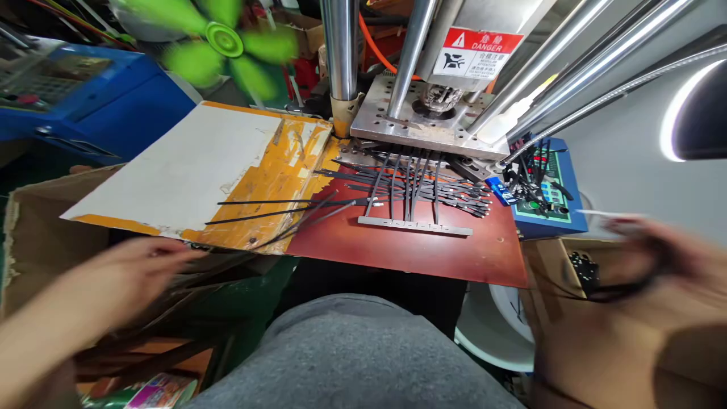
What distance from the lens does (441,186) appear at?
0.383 m

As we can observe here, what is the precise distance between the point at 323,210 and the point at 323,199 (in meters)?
0.035

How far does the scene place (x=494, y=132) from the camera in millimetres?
294

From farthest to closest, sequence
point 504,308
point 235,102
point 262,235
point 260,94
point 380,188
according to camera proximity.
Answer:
point 235,102 > point 260,94 > point 504,308 > point 380,188 > point 262,235

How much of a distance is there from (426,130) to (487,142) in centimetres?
11.1

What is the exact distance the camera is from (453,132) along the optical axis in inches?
12.43

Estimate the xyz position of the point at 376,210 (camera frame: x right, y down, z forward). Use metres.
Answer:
(0.011, 0.023, 0.343)

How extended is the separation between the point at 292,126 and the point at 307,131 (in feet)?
0.137

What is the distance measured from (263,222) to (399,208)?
24.7 cm

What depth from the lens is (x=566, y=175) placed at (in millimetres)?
527

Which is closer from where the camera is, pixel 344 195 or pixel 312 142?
pixel 344 195

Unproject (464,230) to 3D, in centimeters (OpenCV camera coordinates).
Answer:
(17.0, 6.8, 32.2)

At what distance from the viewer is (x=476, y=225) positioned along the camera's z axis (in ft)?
1.155

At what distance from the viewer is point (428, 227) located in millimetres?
319

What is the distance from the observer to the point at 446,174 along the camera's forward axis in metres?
0.411

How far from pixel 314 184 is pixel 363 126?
17.1cm

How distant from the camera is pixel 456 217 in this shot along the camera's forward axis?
355 millimetres

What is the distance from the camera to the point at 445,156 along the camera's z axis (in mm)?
412

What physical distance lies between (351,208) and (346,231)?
0.187 feet

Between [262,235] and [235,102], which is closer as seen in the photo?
[262,235]

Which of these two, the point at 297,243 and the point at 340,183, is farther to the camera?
the point at 340,183

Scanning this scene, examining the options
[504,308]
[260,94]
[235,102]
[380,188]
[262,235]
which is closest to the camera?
[262,235]

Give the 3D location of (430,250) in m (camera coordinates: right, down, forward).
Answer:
(0.106, 0.114, 0.314)
